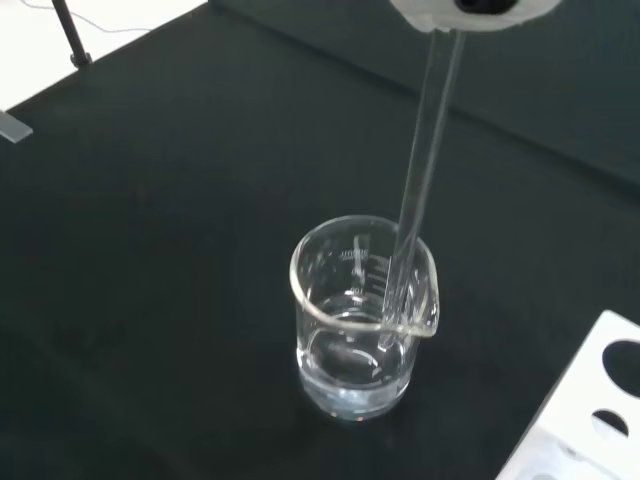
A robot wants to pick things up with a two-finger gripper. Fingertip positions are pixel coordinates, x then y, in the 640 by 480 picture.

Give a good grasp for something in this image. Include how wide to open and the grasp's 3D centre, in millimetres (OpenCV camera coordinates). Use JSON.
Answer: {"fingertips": [[387, 113], [480, 121]], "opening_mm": 32, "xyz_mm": [38, -42, 210]}

